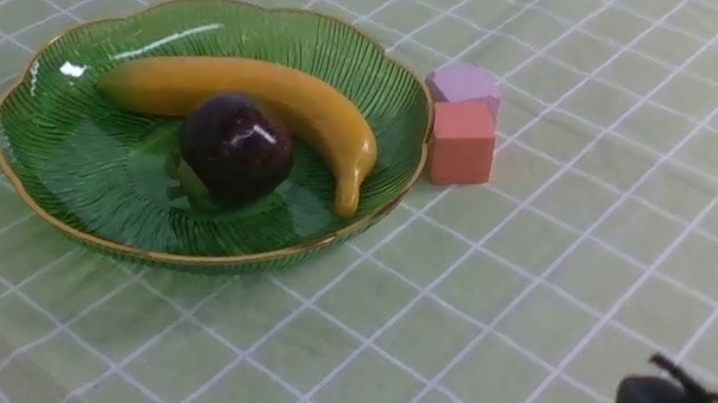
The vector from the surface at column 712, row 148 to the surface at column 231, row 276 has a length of 294 millimetres.
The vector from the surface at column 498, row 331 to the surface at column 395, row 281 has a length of 57 millimetres.
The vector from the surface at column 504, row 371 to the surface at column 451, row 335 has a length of 31 millimetres.
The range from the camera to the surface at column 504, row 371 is 503 millimetres.
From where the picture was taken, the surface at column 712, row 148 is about 639 millimetres away.
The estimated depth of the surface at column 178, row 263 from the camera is 509 millimetres.
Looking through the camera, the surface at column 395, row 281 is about 544 millimetres away.
